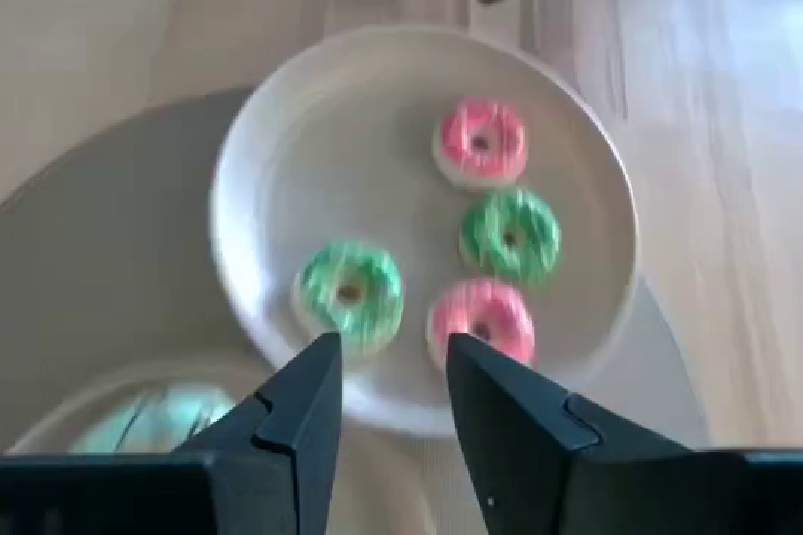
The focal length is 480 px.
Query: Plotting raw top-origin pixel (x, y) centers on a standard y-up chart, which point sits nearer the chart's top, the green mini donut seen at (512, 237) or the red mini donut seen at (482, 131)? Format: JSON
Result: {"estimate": "the green mini donut"}
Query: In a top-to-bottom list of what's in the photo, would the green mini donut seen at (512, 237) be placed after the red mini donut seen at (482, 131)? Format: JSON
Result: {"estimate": "yes"}
